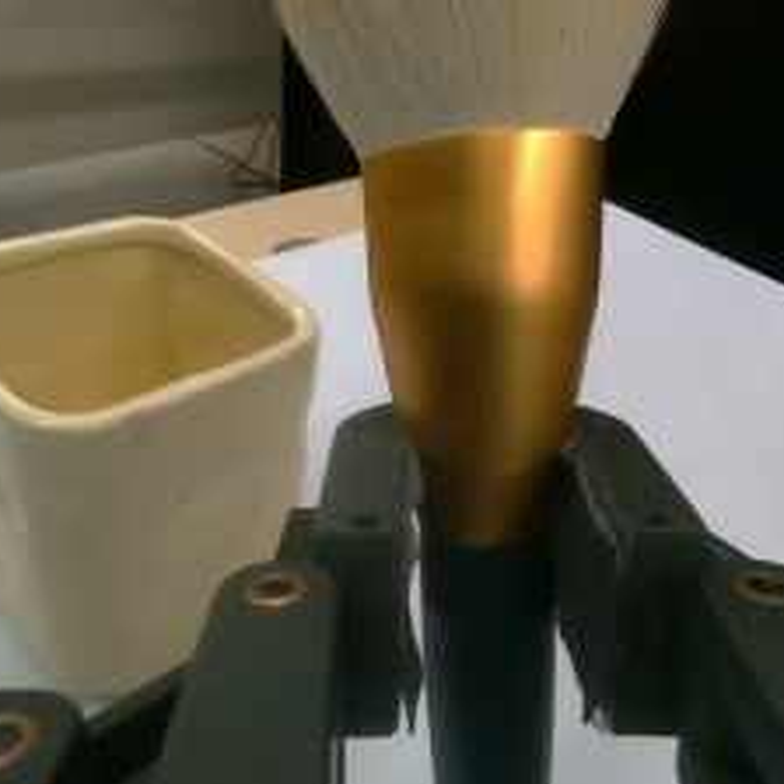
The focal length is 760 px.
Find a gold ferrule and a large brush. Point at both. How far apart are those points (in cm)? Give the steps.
Gold ferrule: pixel (484, 197), depth ≈ 7.2 cm
Large brush: pixel (470, 85), depth ≈ 6.9 cm
Difference across the image ≈ 1.0 cm
Depth difference = 7.2 - 6.9 = 0.3 cm
Straight-line distance = sqrt(difference across the image^2 + depth difference^2) = sqrt(1.0^2 + 0.3^2) = 1.0 cm
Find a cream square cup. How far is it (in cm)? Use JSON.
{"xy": [113, 348], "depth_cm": 23.7}
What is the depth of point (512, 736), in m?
0.085
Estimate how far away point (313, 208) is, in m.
0.550
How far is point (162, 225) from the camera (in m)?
0.224
